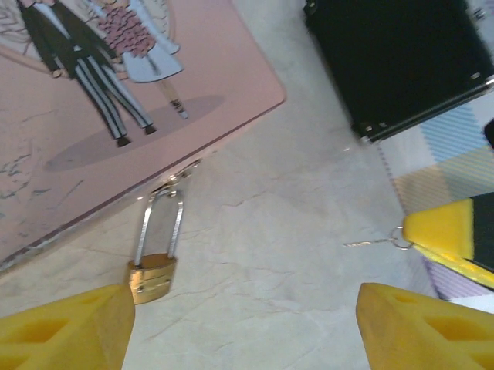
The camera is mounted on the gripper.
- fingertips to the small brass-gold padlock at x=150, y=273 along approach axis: 6.4 centimeters
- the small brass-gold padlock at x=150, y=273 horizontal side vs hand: Left
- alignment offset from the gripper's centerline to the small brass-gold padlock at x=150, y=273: Left by 5.3 centimeters, then down by 4.7 centimeters
